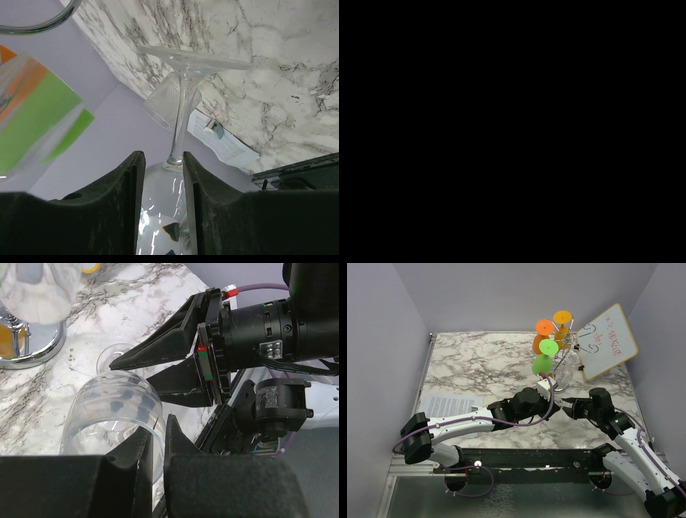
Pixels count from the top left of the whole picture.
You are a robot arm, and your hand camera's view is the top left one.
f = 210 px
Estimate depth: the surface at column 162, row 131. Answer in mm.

About 922 mm from the camera.

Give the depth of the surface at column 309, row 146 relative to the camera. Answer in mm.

That's 322 mm.

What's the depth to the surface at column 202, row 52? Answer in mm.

Depth: 307 mm.

